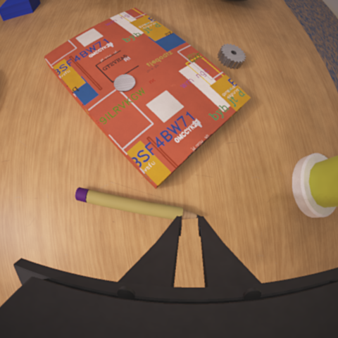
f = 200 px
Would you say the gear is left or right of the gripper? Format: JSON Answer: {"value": "right"}
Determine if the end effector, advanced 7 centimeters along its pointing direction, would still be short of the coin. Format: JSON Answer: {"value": true}
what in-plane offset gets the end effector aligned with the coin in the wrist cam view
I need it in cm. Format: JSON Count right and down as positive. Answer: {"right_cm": -7.1, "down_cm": -11.2}
